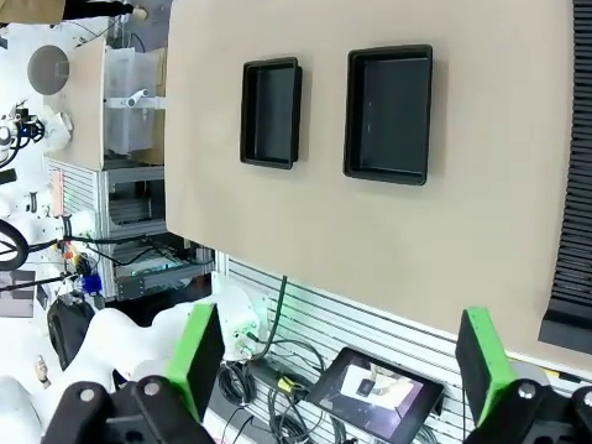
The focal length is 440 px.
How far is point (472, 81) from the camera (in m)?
0.551
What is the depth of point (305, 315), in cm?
100.0
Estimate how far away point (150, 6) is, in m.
2.811
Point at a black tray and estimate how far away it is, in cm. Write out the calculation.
Location: (388, 100)
Edges: (385, 181), (391, 47)
Apparent size = √((391 - 385)² + (181 - 47)²) = 134 px
Real size ≈ 19.0 cm
Distance from the camera = focal length × real size / apparent size = 440 × 19.0 / 134 = 62.4 cm
